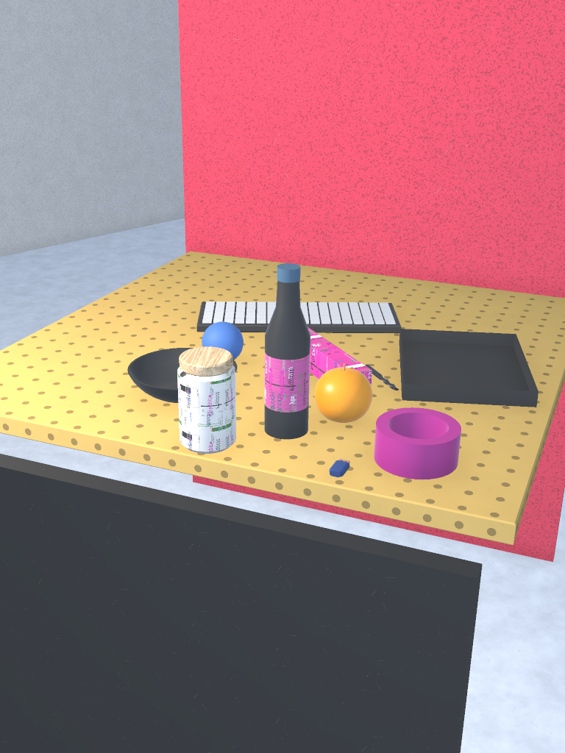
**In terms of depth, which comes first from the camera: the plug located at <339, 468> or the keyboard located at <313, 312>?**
The plug

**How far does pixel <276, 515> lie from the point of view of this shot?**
219 cm

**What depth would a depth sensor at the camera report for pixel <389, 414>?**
119 cm

